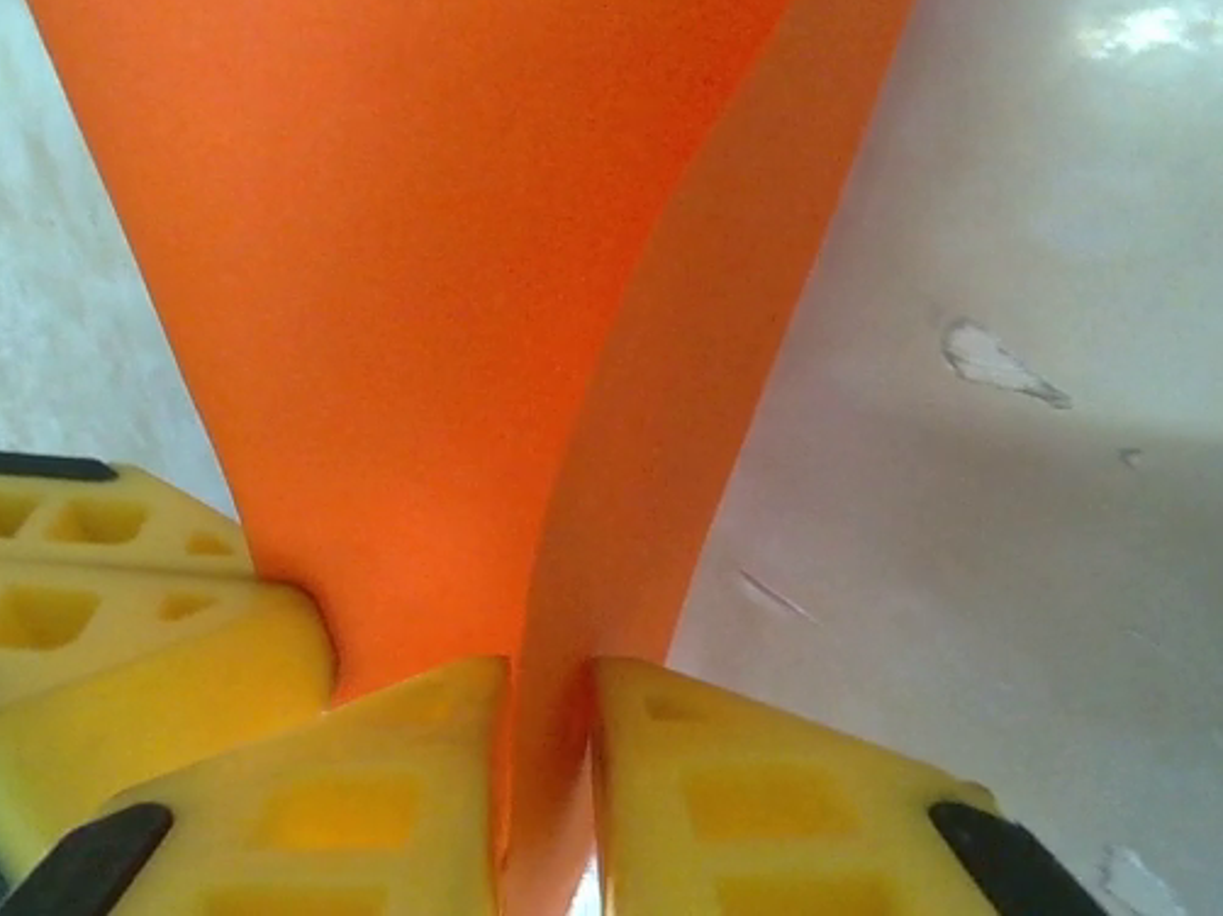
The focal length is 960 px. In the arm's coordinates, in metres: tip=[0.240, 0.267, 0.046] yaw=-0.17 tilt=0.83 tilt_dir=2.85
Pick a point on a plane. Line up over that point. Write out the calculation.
Plane: at (473, 186)
Spot straight below the gripper: (564, 696)
Gap right in the image: about -0.020 m
Gap up in the image: about 0.047 m
Image right, in the arm's axes = (cos(yaw), sin(yaw)) = (cos(-0.17), sin(-0.17)) = (0.986, -0.169)
Image up, in the arm's axes = (-sin(yaw), cos(yaw)) = (0.169, 0.986)
Move = gap right * image right + gap up * image up = -0.020 * (0.986, -0.169) + 0.047 * (0.169, 0.986) = (-0.012, 0.050) m
Goal = tip + move = (0.240, 0.267) + (-0.012, 0.050) = (0.228, 0.317) m
Length of the move = sqrt((-0.012)^2 + 0.050^2) = 0.051 m
Lined up before the move (within 0.02 m)? 0.051 >= 0.02, so no
